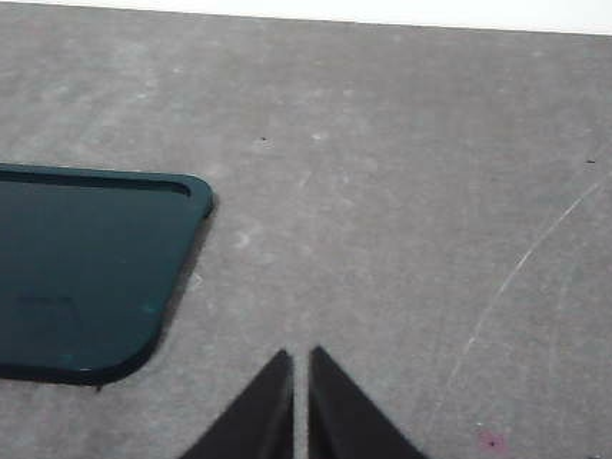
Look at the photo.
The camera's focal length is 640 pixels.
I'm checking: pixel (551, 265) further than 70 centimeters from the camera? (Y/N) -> N
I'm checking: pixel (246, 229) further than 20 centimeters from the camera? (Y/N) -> Y
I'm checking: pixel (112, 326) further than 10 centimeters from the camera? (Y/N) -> Y
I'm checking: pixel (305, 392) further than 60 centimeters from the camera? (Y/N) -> N
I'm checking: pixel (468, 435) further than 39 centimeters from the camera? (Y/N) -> N
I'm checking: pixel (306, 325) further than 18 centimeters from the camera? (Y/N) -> Y
